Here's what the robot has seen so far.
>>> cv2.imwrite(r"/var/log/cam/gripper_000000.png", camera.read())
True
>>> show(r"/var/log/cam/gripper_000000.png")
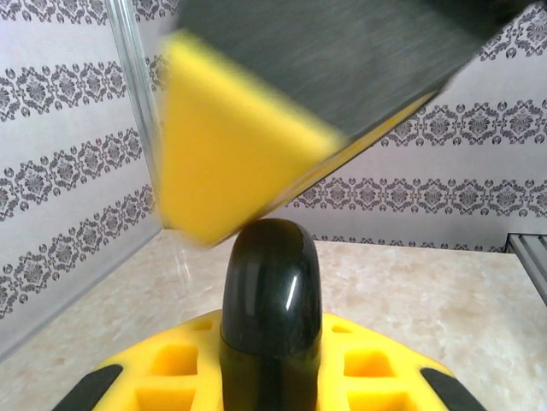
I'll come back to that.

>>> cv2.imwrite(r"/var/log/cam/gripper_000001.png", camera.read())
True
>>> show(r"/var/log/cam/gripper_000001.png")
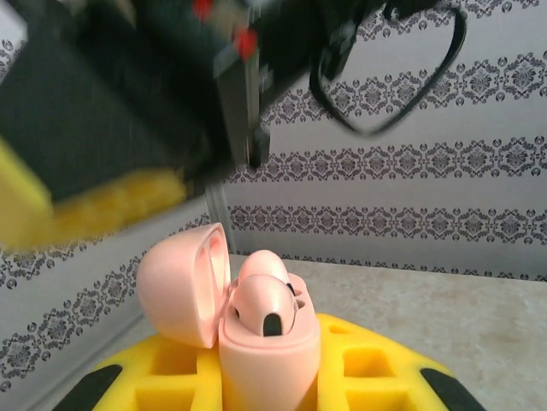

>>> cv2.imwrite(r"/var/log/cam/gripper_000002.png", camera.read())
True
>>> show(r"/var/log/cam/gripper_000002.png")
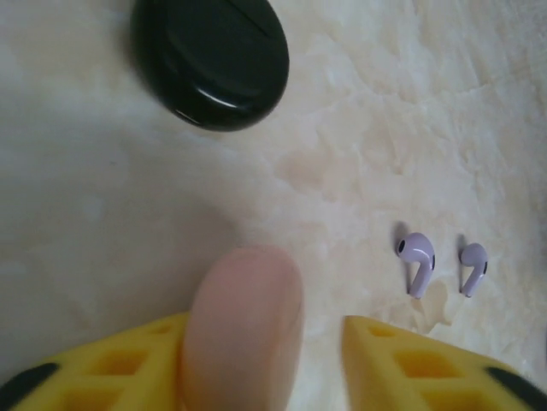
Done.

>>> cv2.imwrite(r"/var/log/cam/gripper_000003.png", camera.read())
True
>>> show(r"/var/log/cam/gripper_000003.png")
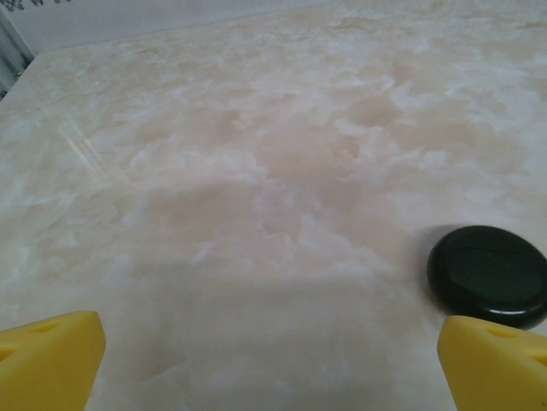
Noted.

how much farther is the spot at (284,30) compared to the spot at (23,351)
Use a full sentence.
The distance from the camera to the spot at (284,30) exceeds that to the spot at (23,351) by 27.7 cm.

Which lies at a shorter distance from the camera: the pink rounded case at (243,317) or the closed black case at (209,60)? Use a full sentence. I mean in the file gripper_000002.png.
When the pink rounded case at (243,317) and the closed black case at (209,60) are compared by distance to the camera, the closer is the pink rounded case.

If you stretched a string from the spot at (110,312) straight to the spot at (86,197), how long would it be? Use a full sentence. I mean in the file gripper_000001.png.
Taking depth into account, the spot at (110,312) and the spot at (86,197) are 62.7 cm apart.

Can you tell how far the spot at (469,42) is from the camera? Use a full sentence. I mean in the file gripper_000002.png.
In camera coordinates, the spot at (469,42) has a depth of 25.5 cm.

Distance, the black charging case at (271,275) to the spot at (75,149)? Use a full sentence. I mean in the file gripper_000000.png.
The direct distance between the black charging case at (271,275) and the spot at (75,149) works out to 65.3 cm.

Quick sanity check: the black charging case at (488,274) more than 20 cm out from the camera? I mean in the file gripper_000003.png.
No.

